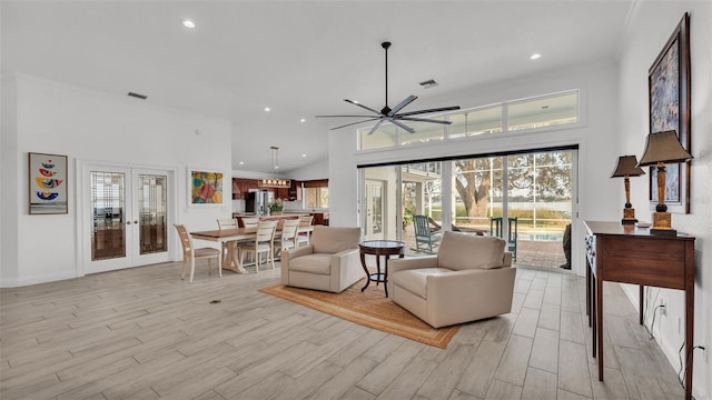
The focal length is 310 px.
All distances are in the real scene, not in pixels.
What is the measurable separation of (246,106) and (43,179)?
338cm

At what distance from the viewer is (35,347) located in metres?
2.60

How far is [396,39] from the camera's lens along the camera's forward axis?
152 inches

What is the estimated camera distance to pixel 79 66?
4.34m

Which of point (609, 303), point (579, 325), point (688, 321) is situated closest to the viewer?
point (688, 321)

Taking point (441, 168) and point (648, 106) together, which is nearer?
point (648, 106)

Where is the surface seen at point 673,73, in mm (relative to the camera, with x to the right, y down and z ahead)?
(2362, -939, 2289)

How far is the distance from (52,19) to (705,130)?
583 centimetres

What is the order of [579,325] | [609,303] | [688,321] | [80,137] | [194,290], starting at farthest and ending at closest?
[80,137] → [194,290] → [609,303] → [579,325] → [688,321]

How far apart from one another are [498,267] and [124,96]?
6428mm

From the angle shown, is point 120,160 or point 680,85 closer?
point 680,85

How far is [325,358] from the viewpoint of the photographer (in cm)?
240

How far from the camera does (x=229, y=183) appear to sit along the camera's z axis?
6992mm

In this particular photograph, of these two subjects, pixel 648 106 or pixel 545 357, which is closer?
pixel 545 357

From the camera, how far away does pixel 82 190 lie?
5.04 meters

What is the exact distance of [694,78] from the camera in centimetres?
198

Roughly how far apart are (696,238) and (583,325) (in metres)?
1.44

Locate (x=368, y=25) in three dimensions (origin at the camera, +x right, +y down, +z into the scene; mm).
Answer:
(148, -2022, 3553)

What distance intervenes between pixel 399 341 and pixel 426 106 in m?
4.85

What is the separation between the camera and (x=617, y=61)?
4.43 m

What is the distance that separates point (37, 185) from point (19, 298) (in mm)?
1692

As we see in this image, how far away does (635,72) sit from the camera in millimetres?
3488

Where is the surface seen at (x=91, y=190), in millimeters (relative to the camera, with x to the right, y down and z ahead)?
(-4462, -160, 5199)
